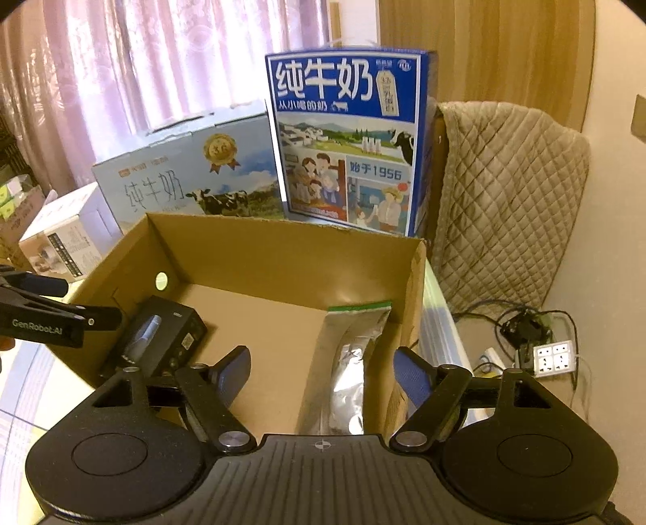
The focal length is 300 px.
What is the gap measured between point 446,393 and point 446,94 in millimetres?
515

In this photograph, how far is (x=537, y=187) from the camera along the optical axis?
0.491m

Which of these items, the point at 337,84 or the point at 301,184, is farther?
the point at 301,184

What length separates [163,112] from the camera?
107.6 centimetres

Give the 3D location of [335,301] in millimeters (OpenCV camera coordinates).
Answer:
(15, 26, 353)

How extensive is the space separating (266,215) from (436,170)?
295mm

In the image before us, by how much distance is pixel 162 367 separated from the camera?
0.286 m

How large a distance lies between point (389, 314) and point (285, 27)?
116.9cm

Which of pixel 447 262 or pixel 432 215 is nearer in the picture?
pixel 432 215

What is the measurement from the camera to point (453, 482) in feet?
0.139

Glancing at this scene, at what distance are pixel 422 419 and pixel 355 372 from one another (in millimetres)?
189

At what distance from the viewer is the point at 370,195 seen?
1.401 feet

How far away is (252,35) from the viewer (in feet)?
2.980

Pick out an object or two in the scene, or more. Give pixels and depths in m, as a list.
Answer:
- cardboard box [283, 242]: 0.308 m

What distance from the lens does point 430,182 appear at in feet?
1.566

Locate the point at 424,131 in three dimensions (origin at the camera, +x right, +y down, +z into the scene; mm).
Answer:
(127, -183, 327)

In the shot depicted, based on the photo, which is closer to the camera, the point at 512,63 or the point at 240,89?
the point at 512,63

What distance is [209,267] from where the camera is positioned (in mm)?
376
